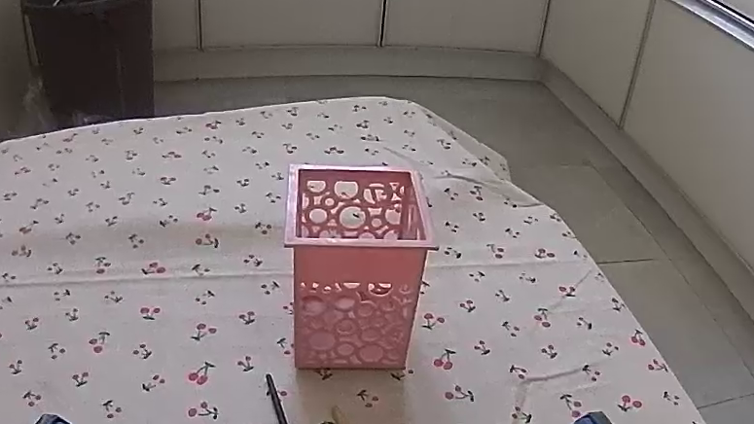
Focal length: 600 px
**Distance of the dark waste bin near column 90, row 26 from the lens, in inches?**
35.7 inches.

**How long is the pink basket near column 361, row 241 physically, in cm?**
11.9 centimetres.

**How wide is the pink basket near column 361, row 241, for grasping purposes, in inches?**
2.6 inches.

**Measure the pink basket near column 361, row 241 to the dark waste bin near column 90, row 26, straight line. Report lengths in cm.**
82.8 centimetres.

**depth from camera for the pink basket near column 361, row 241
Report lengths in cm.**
29.7 centimetres.

